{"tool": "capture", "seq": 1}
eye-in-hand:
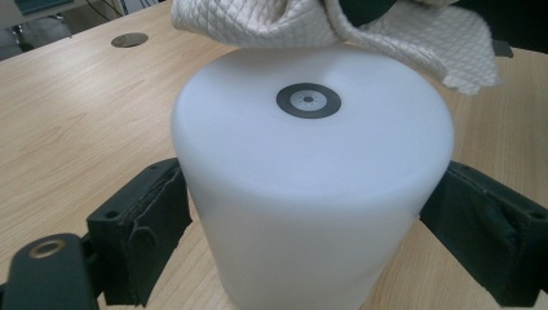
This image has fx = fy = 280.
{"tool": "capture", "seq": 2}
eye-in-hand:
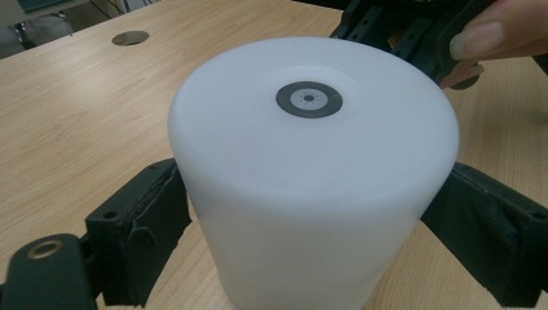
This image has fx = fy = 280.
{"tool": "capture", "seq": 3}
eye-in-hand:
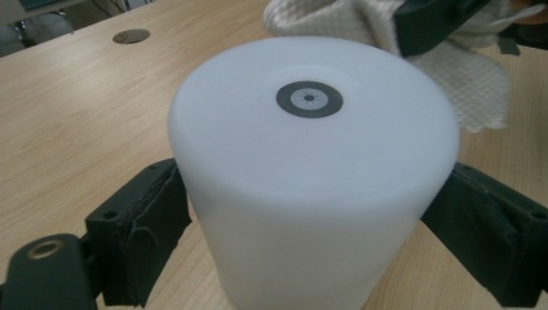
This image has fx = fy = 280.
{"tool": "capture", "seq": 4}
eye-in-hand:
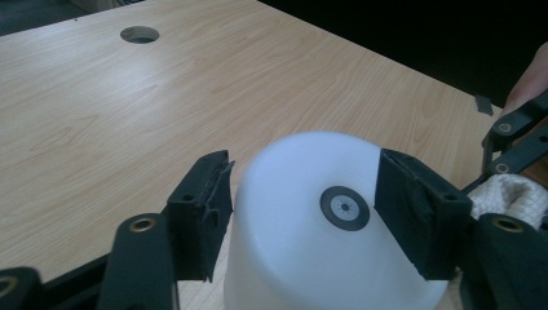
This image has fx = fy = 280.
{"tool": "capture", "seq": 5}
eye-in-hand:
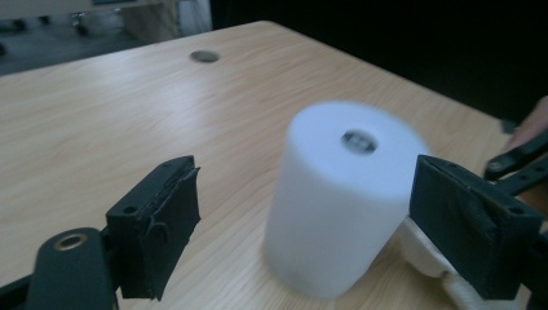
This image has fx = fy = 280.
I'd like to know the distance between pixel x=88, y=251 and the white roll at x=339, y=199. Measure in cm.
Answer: 10.8
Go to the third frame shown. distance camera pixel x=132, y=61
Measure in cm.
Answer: 34.0
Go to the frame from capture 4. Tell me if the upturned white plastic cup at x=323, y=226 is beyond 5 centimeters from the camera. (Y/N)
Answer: Y
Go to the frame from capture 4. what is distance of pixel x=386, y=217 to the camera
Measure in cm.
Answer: 8.4
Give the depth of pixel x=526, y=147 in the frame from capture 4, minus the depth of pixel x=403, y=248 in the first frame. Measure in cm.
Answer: -4.7
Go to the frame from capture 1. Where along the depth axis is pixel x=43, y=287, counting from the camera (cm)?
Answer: 4.8
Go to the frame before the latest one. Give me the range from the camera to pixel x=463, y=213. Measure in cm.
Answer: 6.5
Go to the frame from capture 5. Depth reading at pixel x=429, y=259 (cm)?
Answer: 20.0
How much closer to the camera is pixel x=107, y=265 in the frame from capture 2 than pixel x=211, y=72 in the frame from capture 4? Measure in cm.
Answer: 28.8
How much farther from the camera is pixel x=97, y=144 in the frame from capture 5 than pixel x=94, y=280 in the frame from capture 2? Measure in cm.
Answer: 23.0
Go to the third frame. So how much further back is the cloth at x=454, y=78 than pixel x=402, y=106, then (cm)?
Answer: 6.2
